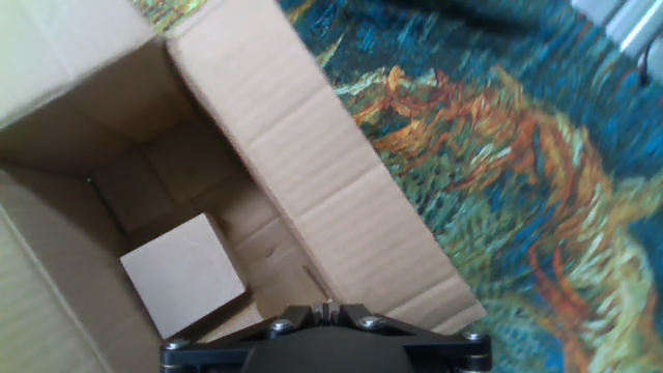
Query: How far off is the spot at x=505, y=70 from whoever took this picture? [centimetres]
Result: 39.4
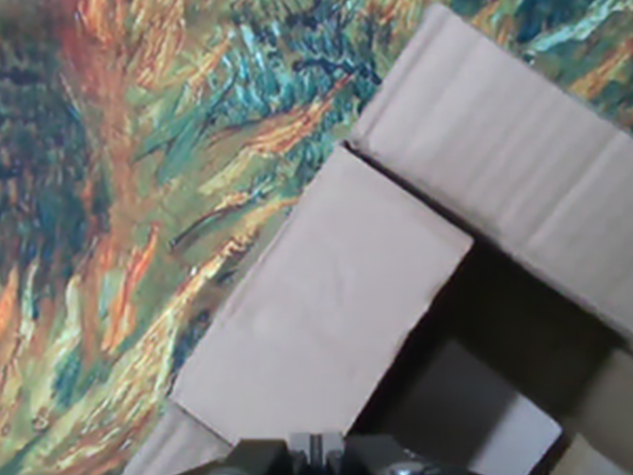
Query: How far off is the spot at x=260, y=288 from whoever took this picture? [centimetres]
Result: 32.2
